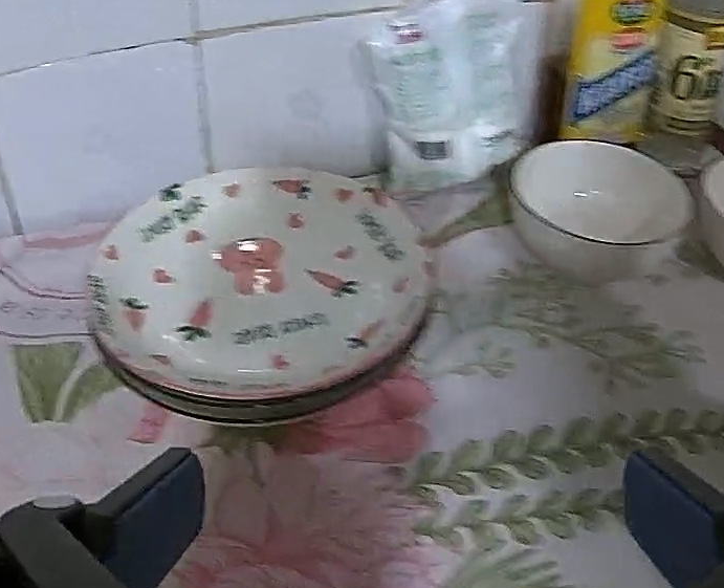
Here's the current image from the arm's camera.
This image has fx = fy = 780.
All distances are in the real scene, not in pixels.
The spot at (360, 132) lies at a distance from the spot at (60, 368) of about twenty-eight centimetres.
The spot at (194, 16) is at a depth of forty-nine centimetres.
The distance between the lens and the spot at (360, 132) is fifty-eight centimetres.
